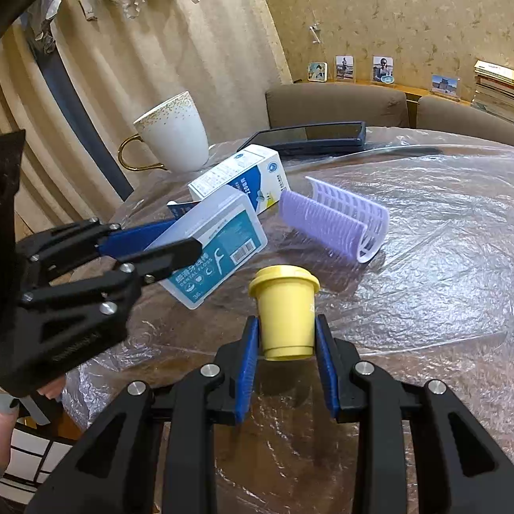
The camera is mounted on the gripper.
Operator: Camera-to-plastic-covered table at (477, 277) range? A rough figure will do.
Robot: 12 centimeters
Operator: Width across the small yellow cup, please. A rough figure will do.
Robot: 3 centimeters
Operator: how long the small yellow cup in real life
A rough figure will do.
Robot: 4 centimeters
